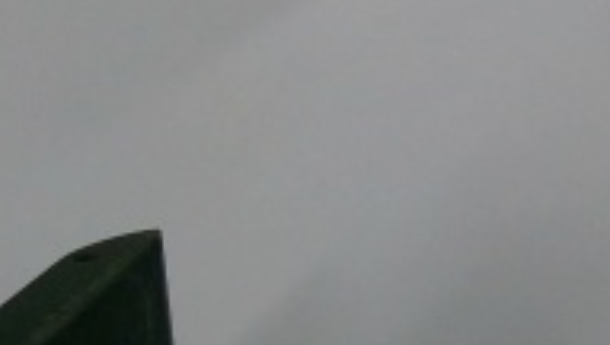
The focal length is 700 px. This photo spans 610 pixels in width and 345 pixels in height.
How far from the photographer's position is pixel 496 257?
16.8cm

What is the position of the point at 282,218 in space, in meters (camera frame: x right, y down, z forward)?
(-0.005, 0.013, 0.189)

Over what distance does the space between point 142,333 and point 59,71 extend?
0.176m

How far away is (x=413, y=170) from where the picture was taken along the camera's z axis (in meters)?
0.192

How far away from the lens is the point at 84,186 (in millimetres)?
210

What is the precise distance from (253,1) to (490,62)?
0.090 meters

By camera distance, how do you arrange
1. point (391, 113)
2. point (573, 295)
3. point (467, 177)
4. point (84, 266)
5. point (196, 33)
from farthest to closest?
point (196, 33)
point (391, 113)
point (467, 177)
point (573, 295)
point (84, 266)

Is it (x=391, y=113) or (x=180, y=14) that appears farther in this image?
(x=180, y=14)

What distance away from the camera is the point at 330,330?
0.538ft

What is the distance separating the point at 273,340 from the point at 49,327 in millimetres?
96

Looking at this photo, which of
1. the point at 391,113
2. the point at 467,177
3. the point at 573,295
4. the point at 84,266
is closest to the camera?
the point at 84,266

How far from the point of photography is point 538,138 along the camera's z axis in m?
0.191

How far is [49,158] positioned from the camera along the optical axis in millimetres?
220

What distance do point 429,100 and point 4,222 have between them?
125mm

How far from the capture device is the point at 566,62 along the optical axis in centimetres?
20.9

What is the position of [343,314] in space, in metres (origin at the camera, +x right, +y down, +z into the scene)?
(0.010, 0.034, 0.166)

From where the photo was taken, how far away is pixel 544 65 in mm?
210

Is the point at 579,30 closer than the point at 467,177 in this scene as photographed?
No

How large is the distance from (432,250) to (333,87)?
0.227 feet

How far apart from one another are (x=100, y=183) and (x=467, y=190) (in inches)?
4.12

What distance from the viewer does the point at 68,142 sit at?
224 mm

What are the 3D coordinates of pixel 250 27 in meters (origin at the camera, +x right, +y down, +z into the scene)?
(-0.017, -0.049, 0.247)

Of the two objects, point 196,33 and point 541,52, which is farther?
point 196,33
